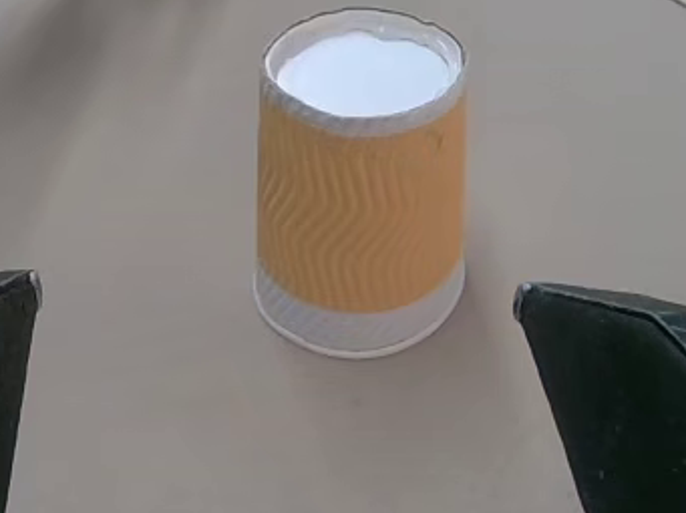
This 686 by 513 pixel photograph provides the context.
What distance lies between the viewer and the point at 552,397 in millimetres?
102

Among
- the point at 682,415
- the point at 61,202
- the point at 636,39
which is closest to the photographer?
the point at 682,415

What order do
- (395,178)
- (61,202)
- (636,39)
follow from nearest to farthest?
1. (395,178)
2. (61,202)
3. (636,39)

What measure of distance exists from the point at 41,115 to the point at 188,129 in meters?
0.070

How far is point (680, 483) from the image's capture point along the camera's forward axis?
7.6 cm

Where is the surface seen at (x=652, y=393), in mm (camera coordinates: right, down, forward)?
(29, 13, 80)

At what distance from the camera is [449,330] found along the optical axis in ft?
0.883

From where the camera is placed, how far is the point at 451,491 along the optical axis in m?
0.231

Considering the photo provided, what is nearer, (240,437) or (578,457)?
(578,457)

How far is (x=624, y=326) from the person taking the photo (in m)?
0.085

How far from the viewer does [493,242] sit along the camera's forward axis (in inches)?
11.67

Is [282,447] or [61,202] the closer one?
[282,447]

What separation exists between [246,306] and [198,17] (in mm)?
194

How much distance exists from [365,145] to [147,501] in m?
0.119

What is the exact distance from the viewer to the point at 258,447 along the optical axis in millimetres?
238

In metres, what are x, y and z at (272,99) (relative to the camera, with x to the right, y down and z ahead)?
(-0.020, -0.043, 0.217)

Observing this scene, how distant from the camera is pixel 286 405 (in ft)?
0.816

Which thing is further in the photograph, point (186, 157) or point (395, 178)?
point (186, 157)

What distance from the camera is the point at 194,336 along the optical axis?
0.871ft

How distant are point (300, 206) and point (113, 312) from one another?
8.9 cm

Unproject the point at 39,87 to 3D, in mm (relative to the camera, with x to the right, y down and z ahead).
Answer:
(-144, -81, 360)

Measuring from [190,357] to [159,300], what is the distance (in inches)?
1.09

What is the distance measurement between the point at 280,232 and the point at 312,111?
0.042 m
